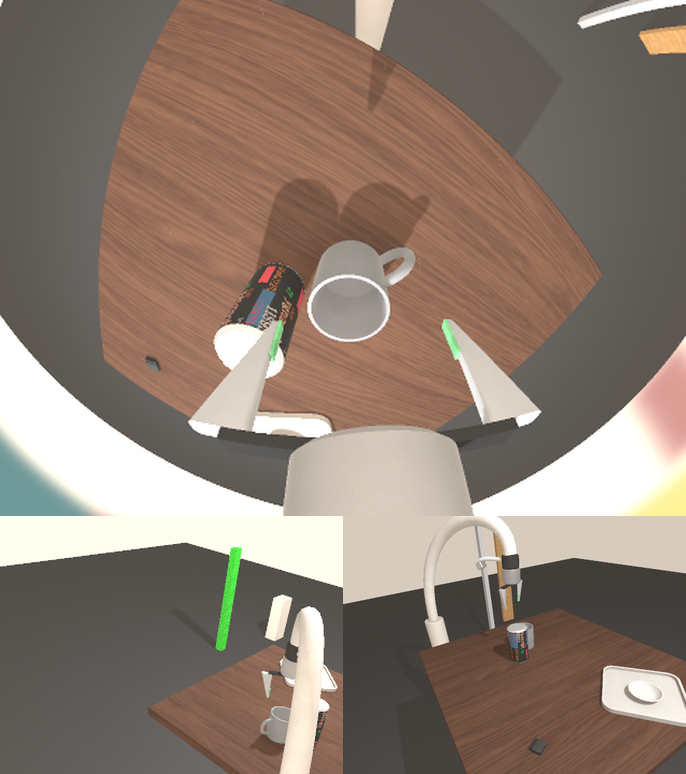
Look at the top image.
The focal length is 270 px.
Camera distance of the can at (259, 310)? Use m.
0.227 metres
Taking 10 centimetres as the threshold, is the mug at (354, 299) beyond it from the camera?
yes
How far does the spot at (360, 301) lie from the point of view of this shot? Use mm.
313 millimetres
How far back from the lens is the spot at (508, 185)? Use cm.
26.0 centimetres
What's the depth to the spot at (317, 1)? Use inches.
27.6 inches
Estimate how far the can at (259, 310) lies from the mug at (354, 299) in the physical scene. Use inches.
5.1 inches
